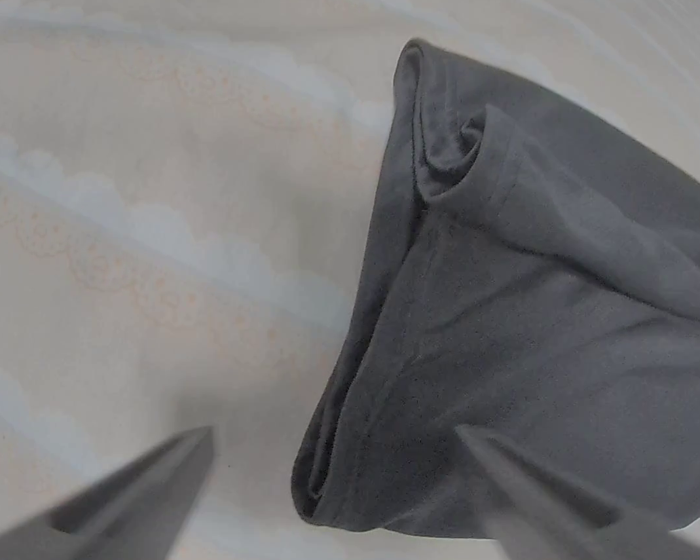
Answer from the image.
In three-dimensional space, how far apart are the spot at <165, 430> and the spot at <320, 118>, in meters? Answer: approx 0.119 m
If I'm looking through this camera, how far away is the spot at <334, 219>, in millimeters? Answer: Around 113 mm.
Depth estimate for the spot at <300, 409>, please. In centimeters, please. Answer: Around 9.9 cm.
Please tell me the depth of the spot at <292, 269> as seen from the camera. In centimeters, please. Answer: 10.7 cm, roughly.
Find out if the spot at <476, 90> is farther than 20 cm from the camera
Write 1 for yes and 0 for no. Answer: 0
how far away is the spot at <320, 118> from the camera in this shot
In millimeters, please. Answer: About 119 mm.
